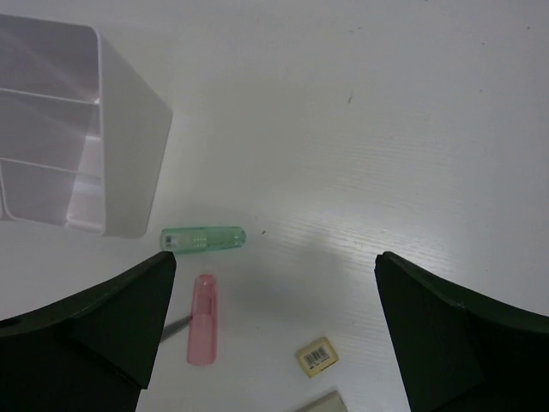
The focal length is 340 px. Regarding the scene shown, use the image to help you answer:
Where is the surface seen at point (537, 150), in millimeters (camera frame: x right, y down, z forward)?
(248, -58, 322)

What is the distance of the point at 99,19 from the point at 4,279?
12.06 inches

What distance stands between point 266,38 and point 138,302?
33.1 cm

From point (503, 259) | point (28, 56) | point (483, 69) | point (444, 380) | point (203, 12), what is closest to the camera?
point (444, 380)

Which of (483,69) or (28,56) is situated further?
(483,69)

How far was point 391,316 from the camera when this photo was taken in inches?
5.15

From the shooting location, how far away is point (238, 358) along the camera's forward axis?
0.326m

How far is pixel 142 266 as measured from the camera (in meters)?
0.124

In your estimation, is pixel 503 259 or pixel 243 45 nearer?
pixel 503 259

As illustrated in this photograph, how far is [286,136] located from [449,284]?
0.266 meters

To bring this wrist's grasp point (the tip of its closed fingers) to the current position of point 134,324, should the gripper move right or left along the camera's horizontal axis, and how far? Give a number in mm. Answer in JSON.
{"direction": "left", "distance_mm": 44}

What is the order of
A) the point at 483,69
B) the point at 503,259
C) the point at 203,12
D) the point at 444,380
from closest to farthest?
the point at 444,380 < the point at 503,259 < the point at 483,69 < the point at 203,12

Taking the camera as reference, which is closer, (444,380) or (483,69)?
(444,380)

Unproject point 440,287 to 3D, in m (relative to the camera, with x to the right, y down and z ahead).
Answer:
(0.048, 0.023, 0.100)

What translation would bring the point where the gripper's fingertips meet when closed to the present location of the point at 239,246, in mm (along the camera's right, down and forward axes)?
(-38, 15, 189)

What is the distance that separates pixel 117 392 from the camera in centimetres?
9.6

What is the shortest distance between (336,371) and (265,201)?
176 millimetres

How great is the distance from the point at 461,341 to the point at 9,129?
343 millimetres

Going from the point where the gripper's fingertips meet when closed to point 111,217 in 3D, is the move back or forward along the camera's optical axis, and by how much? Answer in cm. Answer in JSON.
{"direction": "forward", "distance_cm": 13.3}

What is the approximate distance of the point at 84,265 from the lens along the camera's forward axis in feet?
1.151

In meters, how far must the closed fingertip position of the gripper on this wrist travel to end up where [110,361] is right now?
0.075

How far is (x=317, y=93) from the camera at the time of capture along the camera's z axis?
1.142ft

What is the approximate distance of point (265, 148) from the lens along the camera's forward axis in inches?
13.66

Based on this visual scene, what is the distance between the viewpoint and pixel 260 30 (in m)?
0.362

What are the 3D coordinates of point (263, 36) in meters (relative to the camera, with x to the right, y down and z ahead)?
(-0.018, -0.187, 0.360)

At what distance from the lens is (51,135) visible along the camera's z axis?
315 millimetres
